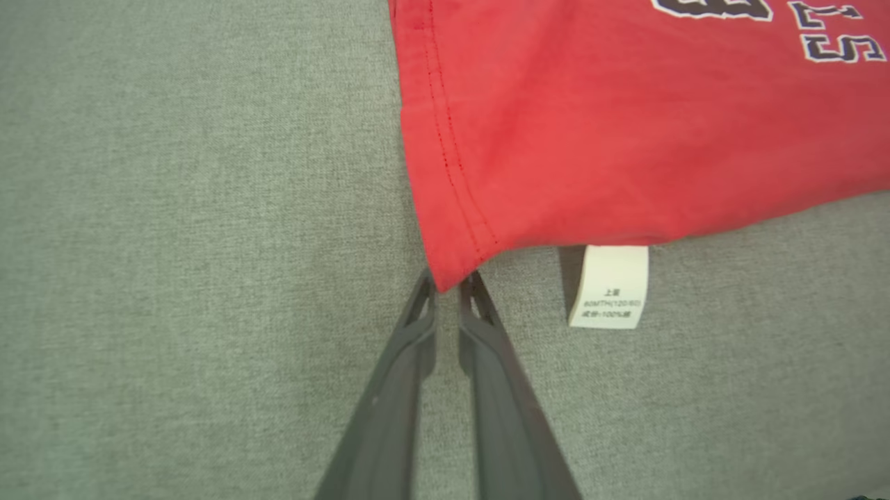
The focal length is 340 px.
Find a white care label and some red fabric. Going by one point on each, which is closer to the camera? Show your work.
White care label: pixel (610, 287), depth: about 11.0 cm
Red fabric: pixel (626, 124), depth: about 13.3 cm
Depths: 11.0 < 13.3
Closer: white care label
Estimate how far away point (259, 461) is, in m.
0.100
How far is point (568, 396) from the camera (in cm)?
11.1
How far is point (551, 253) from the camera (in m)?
0.122
